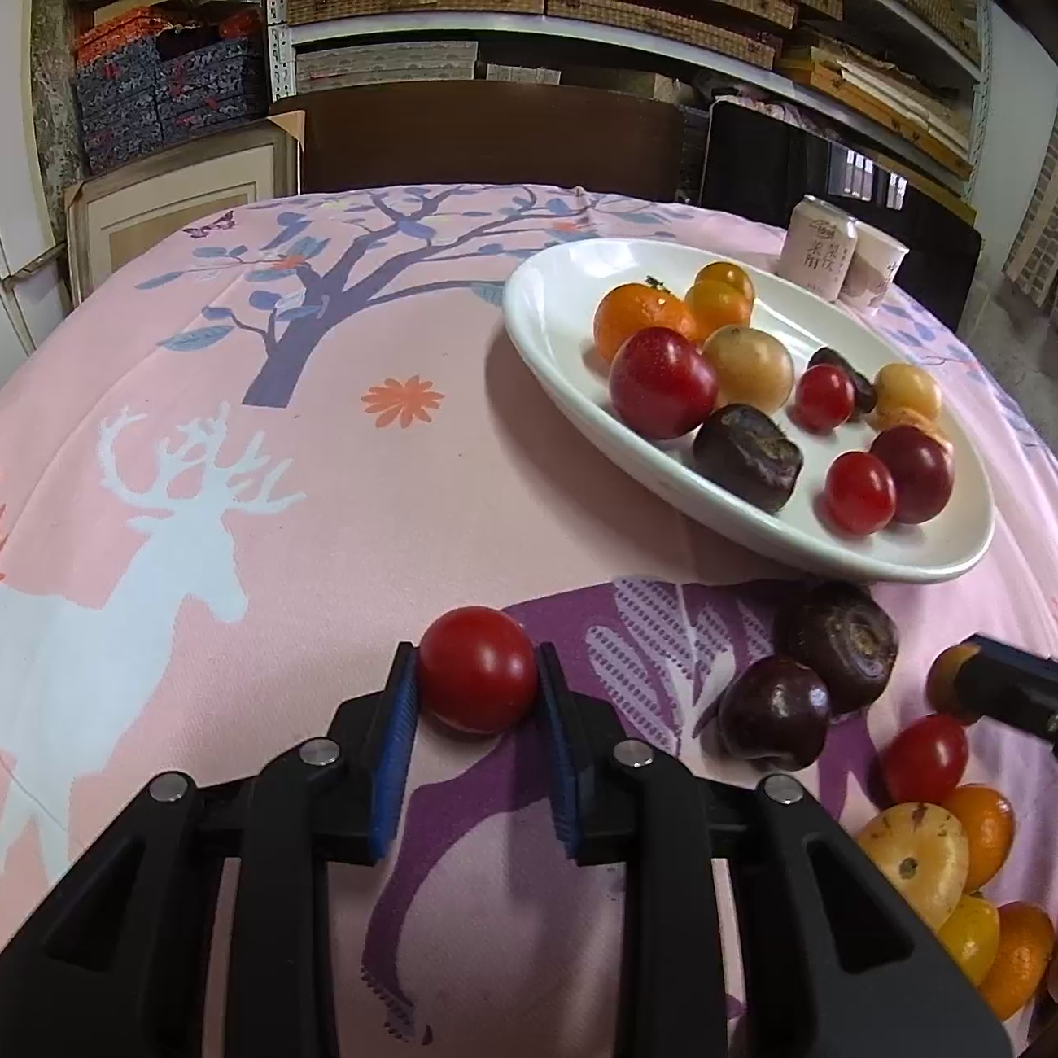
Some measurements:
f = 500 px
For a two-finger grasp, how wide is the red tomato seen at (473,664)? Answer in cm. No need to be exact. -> 3
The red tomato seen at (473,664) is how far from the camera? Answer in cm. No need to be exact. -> 11
